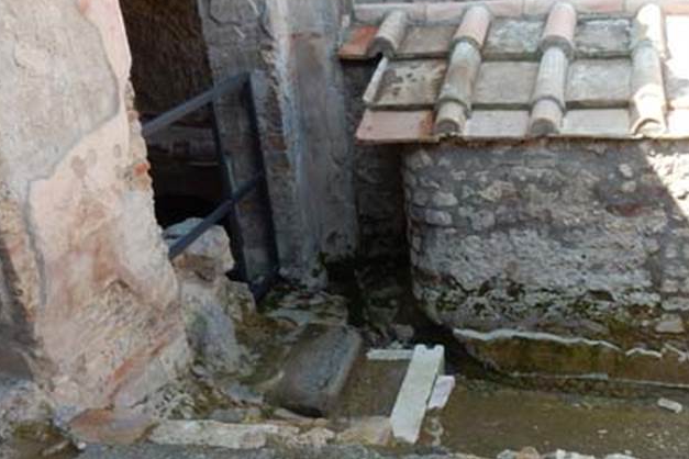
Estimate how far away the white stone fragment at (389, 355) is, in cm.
416.8
